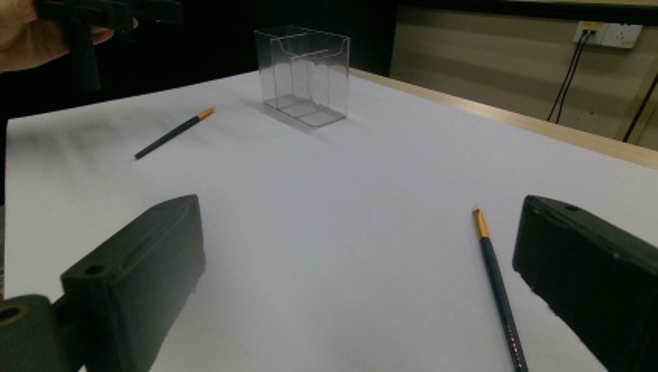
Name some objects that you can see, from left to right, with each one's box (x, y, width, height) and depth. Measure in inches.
1. clear plastic pen holder: [255, 26, 94, 101], 15.4 in
2. dark green pencil: [473, 206, 55, 166], 9.1 in

